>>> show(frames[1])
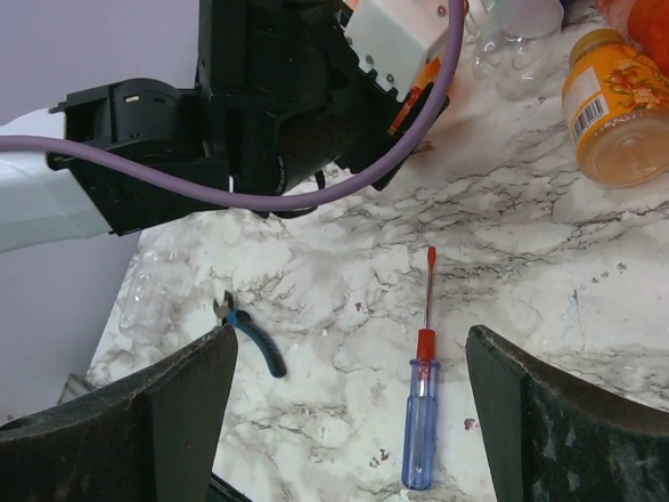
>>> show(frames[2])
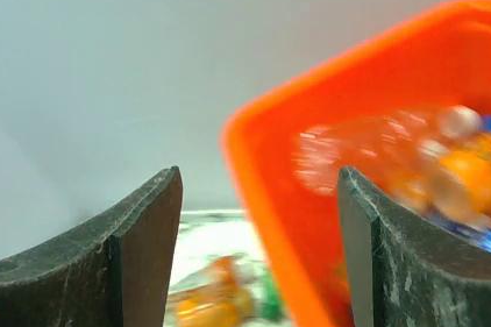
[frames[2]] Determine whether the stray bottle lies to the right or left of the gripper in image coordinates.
Right
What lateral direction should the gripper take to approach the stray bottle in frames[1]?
Right
